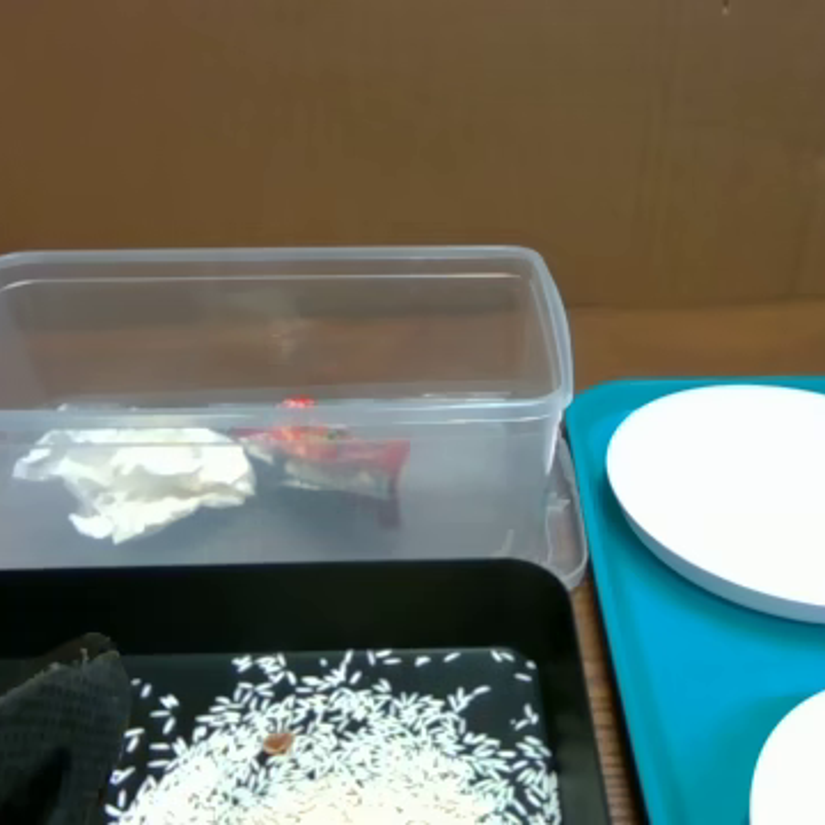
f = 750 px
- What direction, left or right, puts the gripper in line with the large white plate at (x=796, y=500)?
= right
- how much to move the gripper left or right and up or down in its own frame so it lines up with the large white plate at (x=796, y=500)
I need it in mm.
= 161 to the right and 137 down
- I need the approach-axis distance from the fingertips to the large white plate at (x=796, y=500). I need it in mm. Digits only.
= 255
